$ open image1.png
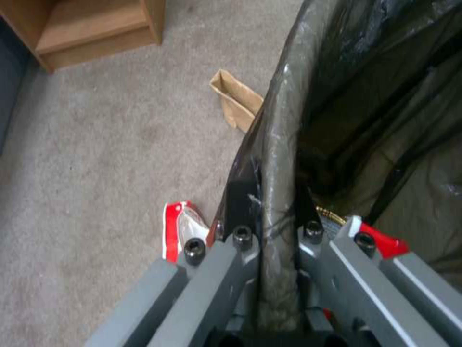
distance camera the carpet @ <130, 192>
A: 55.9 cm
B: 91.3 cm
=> A
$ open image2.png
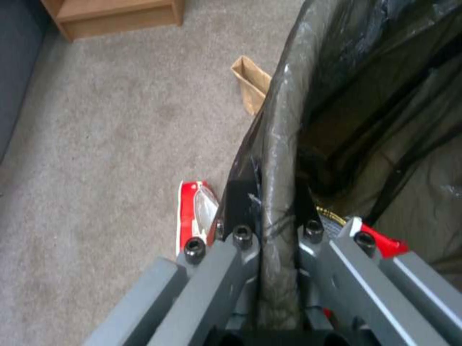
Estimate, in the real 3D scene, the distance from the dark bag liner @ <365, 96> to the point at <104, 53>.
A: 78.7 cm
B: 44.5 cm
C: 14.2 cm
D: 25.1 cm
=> A
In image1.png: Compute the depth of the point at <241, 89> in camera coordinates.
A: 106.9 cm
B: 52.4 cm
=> B
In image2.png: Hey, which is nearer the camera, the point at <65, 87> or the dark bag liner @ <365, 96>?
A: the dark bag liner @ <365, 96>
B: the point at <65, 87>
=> A
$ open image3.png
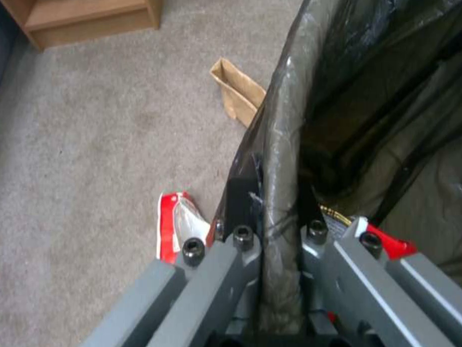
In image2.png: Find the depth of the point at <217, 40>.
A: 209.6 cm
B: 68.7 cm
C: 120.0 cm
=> B
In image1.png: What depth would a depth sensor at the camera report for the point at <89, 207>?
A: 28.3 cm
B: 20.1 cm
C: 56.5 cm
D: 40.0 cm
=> C
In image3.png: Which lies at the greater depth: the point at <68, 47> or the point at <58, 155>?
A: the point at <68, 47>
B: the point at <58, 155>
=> A
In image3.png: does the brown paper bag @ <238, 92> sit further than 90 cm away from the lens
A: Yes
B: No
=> B
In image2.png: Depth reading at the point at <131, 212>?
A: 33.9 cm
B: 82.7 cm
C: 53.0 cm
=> C
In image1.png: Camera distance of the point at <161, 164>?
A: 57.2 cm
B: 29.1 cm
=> A
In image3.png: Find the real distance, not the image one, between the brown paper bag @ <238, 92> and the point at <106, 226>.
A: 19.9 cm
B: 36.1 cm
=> B
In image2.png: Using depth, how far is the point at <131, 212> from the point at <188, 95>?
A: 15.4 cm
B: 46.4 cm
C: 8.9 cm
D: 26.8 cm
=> D
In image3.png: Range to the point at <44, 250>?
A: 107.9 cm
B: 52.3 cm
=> B
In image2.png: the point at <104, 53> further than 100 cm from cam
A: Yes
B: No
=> B
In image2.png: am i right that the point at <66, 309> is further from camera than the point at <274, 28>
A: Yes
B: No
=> B
